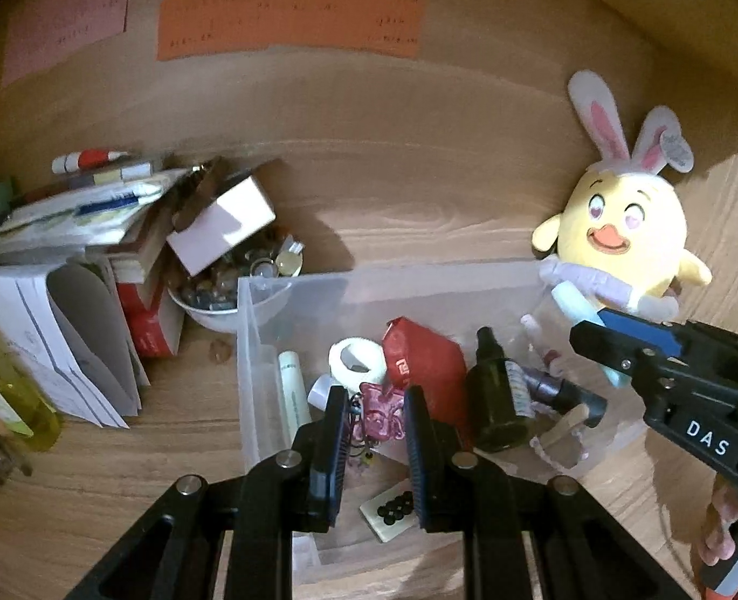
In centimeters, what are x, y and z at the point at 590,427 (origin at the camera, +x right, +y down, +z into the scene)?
(18.1, 10.3, 21.3)

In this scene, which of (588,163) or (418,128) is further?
(588,163)

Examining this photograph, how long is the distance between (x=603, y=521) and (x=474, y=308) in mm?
224

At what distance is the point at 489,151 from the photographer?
292 millimetres

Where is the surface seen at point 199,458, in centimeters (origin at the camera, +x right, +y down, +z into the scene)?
(-11.0, 10.1, 17.5)

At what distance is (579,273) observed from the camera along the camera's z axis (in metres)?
0.272

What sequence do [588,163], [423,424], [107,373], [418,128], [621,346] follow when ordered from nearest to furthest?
[423,424]
[621,346]
[107,373]
[418,128]
[588,163]

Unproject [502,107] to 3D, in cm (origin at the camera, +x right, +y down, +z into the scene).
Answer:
(12.7, -18.7, 26.2)

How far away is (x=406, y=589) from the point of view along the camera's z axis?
129 millimetres

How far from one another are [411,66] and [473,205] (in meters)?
0.161

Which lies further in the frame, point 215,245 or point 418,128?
point 418,128

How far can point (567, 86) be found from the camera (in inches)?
9.83

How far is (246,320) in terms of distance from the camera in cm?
16.5

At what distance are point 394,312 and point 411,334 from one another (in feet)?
0.101

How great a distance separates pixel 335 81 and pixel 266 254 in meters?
0.149

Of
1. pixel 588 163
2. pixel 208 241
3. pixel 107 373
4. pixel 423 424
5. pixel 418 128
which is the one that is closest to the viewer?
pixel 423 424

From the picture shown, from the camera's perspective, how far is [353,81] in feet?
0.737

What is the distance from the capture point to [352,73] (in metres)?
0.220

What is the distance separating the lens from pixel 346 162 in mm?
270

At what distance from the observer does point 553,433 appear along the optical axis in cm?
18.6

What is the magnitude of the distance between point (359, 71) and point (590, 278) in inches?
10.71

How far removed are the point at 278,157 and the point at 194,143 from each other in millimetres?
73

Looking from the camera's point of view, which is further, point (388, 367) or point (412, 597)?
point (388, 367)
